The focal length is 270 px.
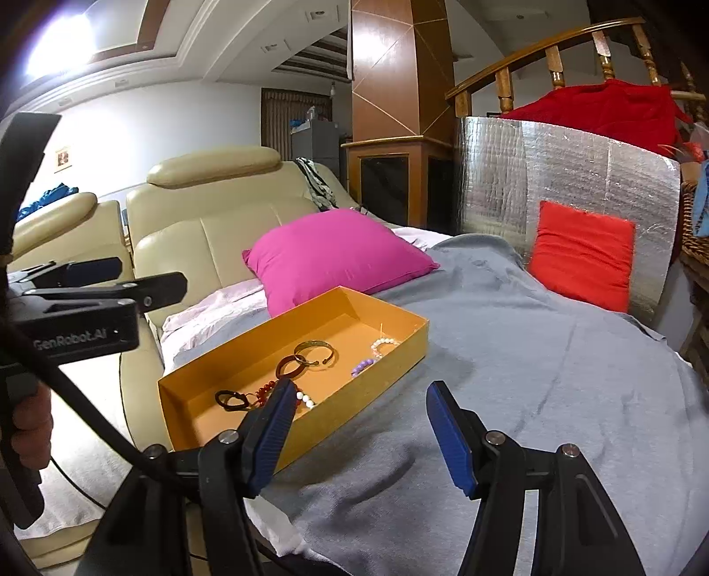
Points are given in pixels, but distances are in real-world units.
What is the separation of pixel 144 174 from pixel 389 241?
389.9 cm

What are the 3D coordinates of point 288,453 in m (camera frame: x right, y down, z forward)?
(-0.076, 0.152, 0.258)

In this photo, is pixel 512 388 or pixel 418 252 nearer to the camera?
pixel 512 388

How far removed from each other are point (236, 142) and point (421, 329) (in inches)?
175.00

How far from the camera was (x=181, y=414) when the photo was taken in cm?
31.8

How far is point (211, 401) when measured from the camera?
0.347 m

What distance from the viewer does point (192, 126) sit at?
2.706 meters

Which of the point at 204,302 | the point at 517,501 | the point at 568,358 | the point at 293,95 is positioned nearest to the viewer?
the point at 517,501

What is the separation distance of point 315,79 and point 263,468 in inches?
210.41

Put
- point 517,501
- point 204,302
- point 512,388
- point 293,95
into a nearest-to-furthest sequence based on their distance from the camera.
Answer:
point 517,501
point 512,388
point 204,302
point 293,95

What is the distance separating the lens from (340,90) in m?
3.829

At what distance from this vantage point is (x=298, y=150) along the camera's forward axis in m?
3.966

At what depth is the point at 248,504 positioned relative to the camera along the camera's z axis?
0.254m

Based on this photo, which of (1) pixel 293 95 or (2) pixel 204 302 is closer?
(2) pixel 204 302

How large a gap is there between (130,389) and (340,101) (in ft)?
18.201

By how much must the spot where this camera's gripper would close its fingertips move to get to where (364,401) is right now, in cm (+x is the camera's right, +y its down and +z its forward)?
(0.5, 7.4, 19.5)

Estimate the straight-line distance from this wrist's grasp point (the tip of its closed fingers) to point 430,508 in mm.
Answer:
183

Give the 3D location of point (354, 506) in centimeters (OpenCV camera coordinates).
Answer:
(-0.4, 18.5, 21.1)

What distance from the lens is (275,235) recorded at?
644 mm

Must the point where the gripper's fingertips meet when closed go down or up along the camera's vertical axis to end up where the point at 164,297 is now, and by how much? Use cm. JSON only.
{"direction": "up", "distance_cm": 4.4}

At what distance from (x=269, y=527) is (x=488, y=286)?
0.668 m

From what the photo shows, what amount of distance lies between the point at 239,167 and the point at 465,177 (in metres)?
0.921

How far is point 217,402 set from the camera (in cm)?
34.4

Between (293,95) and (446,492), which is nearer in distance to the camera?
(446,492)

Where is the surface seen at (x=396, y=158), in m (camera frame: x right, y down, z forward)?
(0.158, -0.641, 1.006)

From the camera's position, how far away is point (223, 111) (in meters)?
2.939

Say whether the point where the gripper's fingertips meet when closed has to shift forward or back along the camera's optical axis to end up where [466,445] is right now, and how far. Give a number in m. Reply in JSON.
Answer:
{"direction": "back", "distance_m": 0.051}
